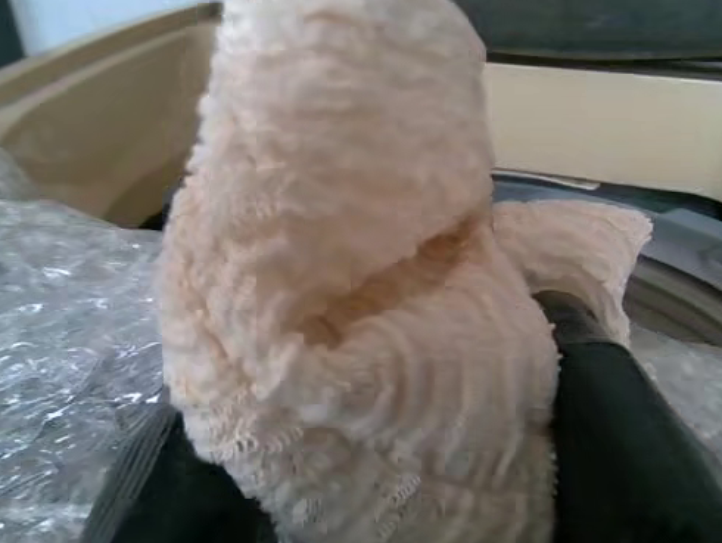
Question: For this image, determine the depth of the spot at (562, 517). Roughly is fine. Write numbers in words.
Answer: Three inches.

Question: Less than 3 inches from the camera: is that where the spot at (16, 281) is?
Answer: No.

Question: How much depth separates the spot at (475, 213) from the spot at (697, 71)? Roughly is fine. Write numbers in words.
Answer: Ten inches.

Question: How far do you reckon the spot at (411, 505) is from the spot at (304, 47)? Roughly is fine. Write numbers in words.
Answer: Two inches.

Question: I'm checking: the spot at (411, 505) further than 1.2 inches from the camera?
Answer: Yes.

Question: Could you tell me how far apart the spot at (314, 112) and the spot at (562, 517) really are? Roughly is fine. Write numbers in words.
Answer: Two inches.

